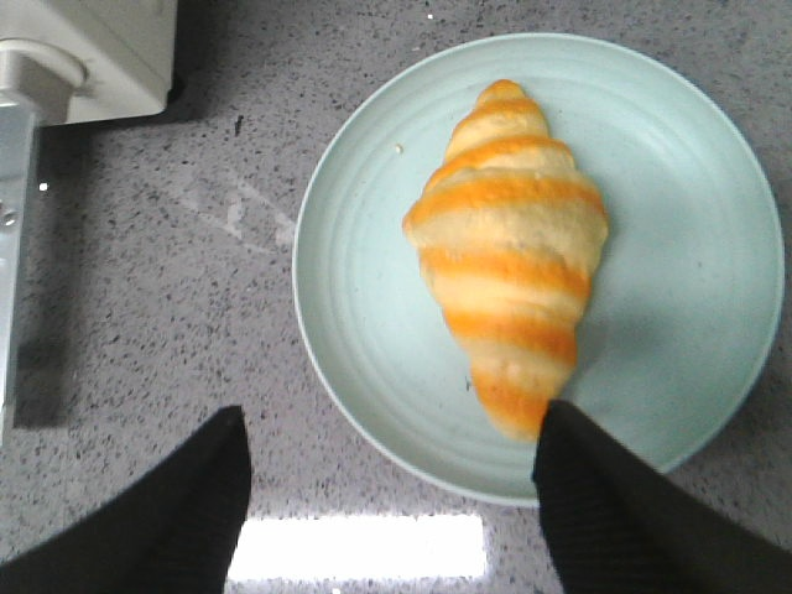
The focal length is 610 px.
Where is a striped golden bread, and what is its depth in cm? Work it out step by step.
Position in the image: (507, 223)
Edge pixels: (435, 297), (607, 217)
Size in pixels = √((607 - 435)² + (297 - 217)²) = 190 px
Physical size ≈ 7.7 cm
Depth = focal length × physical size / size in pixels = 610 × 7.7 / 190 = 24.7 cm
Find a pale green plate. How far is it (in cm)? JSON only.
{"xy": [677, 331], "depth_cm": 25.9}
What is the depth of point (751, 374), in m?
0.23
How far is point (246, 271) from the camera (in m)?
0.31
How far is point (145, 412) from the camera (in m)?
0.30
